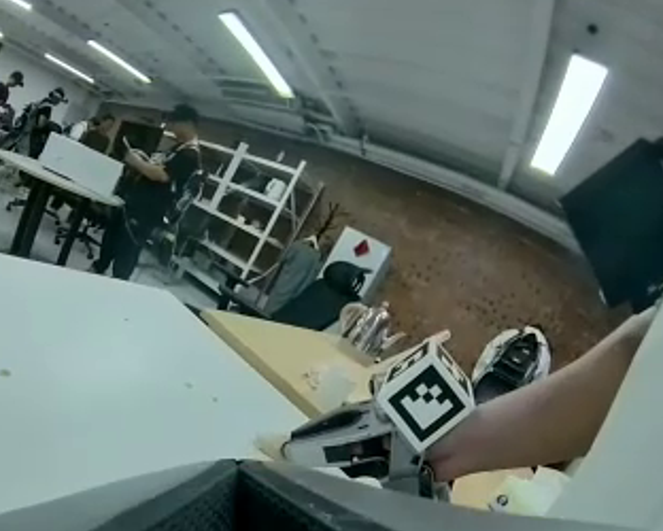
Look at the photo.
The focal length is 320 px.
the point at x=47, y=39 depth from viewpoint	3.44m
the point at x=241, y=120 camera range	4.87m
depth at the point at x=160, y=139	3.72m
